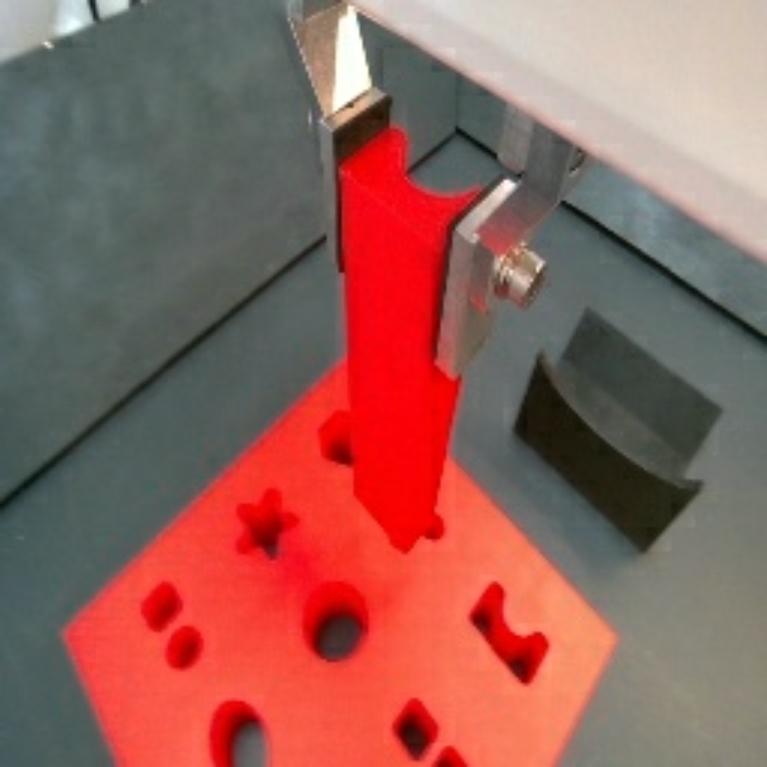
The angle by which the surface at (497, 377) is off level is 0°.
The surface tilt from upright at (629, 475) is 0°.
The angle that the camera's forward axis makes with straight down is 38°.
